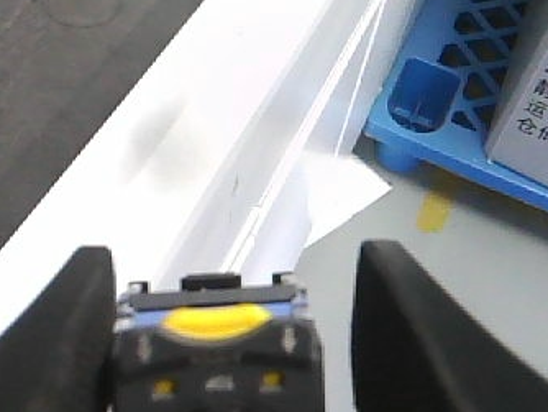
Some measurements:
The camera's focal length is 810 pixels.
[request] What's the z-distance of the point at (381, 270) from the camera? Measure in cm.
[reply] 10.9
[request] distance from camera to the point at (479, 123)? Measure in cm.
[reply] 128.1
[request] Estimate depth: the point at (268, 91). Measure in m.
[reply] 0.411
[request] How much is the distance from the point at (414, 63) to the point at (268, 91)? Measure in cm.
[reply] 97.8
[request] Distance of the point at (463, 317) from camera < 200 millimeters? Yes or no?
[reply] yes
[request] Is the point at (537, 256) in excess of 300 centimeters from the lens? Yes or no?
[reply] no
